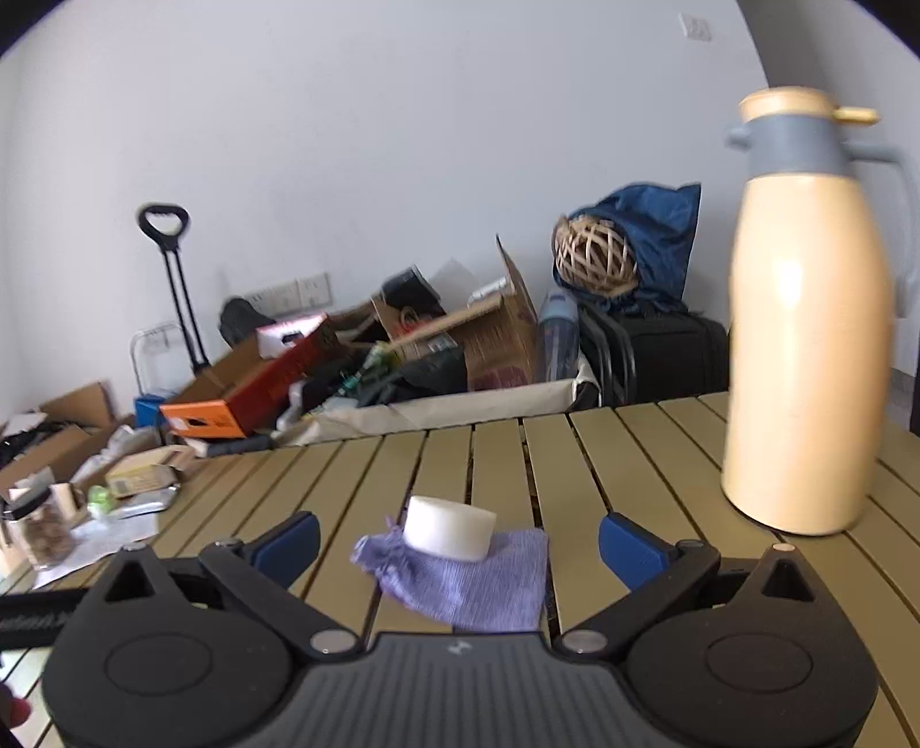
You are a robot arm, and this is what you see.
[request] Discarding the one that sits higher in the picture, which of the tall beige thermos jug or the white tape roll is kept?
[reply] the white tape roll
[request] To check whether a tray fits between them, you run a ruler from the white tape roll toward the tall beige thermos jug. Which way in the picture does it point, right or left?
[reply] right
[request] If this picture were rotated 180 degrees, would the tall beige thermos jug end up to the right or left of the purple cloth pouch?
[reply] left
